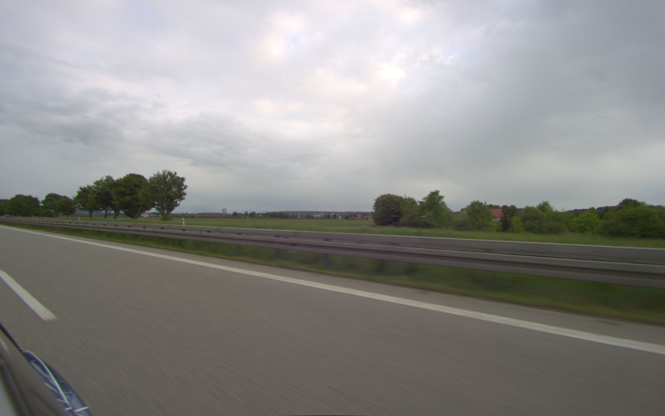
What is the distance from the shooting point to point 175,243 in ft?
46.8

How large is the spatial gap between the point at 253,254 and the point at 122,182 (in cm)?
7541

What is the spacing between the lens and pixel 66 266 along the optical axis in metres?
9.61

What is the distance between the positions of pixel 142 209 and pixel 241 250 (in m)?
74.2

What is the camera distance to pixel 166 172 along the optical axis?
65.1 m

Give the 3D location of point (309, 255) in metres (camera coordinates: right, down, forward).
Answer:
(-0.53, 1.36, 9.99)

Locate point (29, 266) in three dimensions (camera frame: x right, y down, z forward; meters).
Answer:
(-8.34, 1.62, 9.67)

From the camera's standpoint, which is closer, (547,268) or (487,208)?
(547,268)

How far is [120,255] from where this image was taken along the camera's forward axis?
11.9 metres

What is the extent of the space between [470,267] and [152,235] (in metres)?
13.9

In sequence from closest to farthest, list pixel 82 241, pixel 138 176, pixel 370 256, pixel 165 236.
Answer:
pixel 370 256 → pixel 165 236 → pixel 82 241 → pixel 138 176

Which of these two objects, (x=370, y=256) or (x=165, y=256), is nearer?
(x=370, y=256)

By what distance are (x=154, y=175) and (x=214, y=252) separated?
198ft

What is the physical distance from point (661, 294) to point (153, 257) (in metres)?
12.4

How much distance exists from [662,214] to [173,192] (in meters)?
77.3

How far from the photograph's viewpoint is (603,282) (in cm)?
505

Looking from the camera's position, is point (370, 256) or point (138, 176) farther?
point (138, 176)

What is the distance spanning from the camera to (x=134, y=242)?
16292 mm

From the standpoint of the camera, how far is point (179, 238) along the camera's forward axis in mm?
13758

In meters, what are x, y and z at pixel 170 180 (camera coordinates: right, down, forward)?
(-29.66, -4.95, 65.54)

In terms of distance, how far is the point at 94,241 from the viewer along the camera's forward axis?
1791 cm

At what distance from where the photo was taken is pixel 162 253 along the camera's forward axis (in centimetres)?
1229

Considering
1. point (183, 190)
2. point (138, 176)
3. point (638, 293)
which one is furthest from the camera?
point (138, 176)
